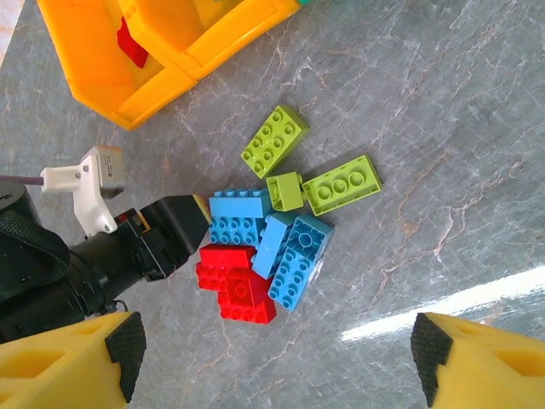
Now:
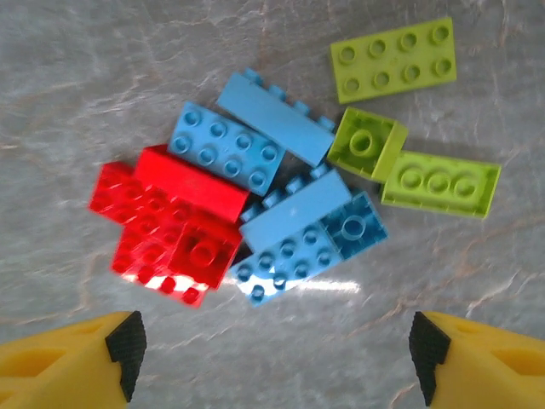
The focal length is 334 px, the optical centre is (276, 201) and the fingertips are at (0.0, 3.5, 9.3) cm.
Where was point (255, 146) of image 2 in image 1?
[240, 223]
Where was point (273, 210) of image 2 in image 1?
[259, 251]
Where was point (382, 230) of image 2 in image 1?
[320, 233]
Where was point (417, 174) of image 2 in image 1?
[327, 187]
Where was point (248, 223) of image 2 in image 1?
[253, 264]
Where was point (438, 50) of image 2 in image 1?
[282, 123]
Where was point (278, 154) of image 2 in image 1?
[252, 222]
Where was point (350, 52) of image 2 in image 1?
[249, 152]
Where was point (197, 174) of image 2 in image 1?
[222, 250]
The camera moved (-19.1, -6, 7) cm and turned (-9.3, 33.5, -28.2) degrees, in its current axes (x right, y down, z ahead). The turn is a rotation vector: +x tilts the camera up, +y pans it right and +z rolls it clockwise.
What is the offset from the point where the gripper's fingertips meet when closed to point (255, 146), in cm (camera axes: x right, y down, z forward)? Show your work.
In image 1: (240, 223)
Lens distortion: small
With the camera's turn undone = (240, 223) rotated by (9.3, -33.5, 28.2) degrees = (14, 84)
Parallax in x = 14 − 255 = -241 px
Pixels from centre = 14 − 276 = -262 px
Depth = (focal length × move right − pixels from centre × move ahead) / parallax = (334 × (-19.1) − (-262) × 7) / (-241) = (-6379.4 − (-1834)) / (-241) = -4545.4 / (-241) = 18.9 cm
Right of the camera = (x − centre x) × depth / focal length = (255 − 276) × 18.9 / 334 = -1.2 cm
Down from the camera = (y − centre y) × depth / focal length = (146 − 201) × 18.9 / 334 = -3.1 cm
Offset = (right, down, depth) − fingertips = (-1.2, -3.1, 18.9) − (0.0, 3.5, 9.3) = (-1.2, -6.6, 9.6) cm
Between the fingers? no
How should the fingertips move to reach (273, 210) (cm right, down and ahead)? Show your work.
In image 1: (259, 251)
Lens distortion: small
With the camera's turn undone = (259, 251) rotated by (9.3, -33.5, 28.2) degrees = (25, 129)
Parallax in x = 25 − 273 = -248 px
Pixels from centre = 25 − 276 = -251 px
Depth = (focal length × move right − pixels from centre × move ahead) / parallax = (334 × (-19.1) − (-251) × 7) / (-248) = (-6379.4 − (-1757)) / (-248) = -4622.4 / (-248) = 18.6 cm
Right of the camera = (x − centre x) × depth / focal length = (273 − 276) × 18.6 / 334 = -0.2 cm
Down from the camera = (y − centre y) × depth / focal length = (210 − 201) × 18.6 / 334 = 0.5 cm
Offset = (right, down, depth) − fingertips = (-0.2, 0.5, 18.6) − (0.0, 3.5, 9.3) = (-0.2, -3.0, 9.3) cm
Between the fingers? no
